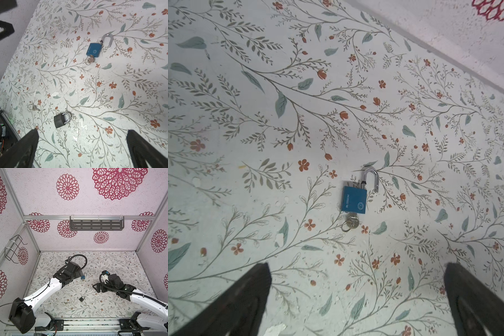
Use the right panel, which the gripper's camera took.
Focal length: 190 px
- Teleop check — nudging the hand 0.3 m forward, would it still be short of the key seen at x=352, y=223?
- no
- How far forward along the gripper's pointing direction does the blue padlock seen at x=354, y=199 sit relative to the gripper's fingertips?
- 0.167 m
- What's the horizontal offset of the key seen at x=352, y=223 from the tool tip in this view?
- left 0.006 m
